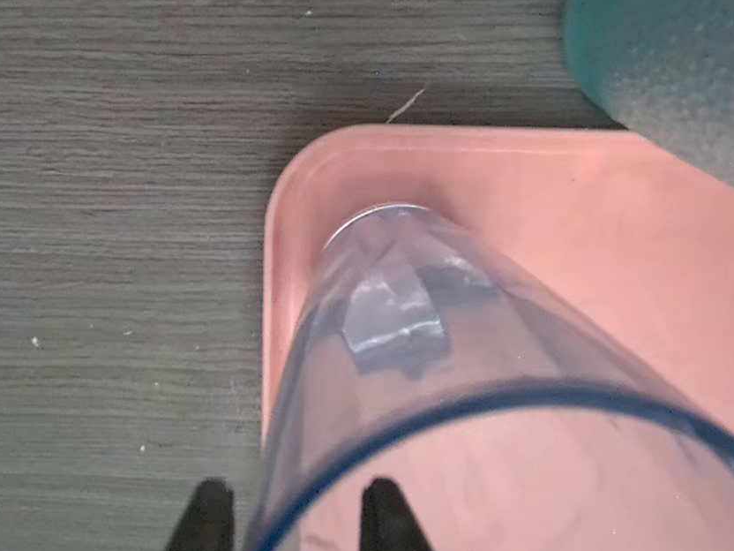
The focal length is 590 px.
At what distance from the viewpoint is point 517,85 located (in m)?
0.20

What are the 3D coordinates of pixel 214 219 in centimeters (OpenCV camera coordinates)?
(-5.6, -2.0, 21.0)

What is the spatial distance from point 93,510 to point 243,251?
4.89 inches

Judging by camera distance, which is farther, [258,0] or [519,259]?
[519,259]

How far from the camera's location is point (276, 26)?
0.19 metres

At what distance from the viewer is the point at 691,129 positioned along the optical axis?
0.13 m

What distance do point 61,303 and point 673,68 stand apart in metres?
0.21

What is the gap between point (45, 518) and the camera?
0.25 metres

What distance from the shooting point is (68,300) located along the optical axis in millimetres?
217

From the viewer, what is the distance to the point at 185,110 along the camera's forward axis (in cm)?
19.6

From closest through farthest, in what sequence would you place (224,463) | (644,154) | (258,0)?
1. (258,0)
2. (644,154)
3. (224,463)

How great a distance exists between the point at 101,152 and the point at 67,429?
0.353 ft

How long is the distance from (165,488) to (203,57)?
0.531 feet

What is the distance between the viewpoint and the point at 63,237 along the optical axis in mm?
208

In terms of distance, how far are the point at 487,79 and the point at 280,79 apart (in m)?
0.07

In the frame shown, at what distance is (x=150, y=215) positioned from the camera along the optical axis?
0.683 feet

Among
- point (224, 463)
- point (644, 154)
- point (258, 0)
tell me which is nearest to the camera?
point (258, 0)

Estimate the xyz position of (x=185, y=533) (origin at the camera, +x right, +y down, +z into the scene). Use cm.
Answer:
(-2.5, 3.2, 8.3)

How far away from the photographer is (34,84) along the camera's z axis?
0.19 metres

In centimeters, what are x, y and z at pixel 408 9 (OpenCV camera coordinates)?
(1.3, -8.4, 19.1)

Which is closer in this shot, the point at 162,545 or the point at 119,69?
the point at 119,69

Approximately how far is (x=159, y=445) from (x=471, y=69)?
17.9cm
